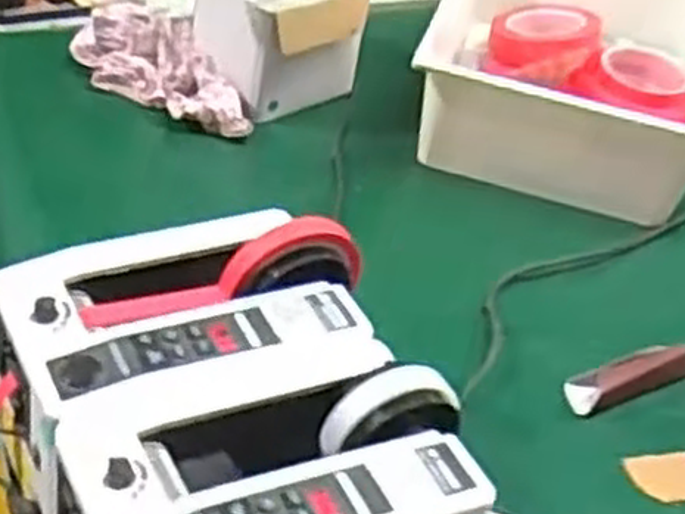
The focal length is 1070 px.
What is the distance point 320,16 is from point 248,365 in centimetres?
52.2

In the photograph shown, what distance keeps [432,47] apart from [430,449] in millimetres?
509

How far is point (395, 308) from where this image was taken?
1013 millimetres

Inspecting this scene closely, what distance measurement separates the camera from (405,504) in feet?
1.839

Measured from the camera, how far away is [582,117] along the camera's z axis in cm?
101.5

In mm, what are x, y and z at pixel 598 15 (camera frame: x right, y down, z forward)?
(270, -258, 1247)

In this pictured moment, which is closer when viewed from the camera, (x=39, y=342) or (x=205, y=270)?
(x=39, y=342)

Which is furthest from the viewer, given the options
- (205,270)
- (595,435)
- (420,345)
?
(420,345)

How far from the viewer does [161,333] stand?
628 mm

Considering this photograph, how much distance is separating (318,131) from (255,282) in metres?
0.427

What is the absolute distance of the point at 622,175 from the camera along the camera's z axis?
1.021m

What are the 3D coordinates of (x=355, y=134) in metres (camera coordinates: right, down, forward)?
(0.009, -0.119, 1.090)

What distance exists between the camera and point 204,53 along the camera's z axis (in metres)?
1.104

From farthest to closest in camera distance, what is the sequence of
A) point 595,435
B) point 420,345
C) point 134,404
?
point 420,345 → point 595,435 → point 134,404

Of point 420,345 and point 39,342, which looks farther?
point 420,345

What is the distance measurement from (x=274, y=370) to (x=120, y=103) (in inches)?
21.07

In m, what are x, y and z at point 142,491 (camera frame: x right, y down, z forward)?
(-0.104, 0.121, 0.538)

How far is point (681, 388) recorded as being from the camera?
2.867ft

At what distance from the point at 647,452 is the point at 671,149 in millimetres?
311

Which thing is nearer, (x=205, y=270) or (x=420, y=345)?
(x=205, y=270)

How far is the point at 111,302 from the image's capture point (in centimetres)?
66.2

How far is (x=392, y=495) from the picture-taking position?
56.6cm

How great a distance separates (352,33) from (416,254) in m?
0.230
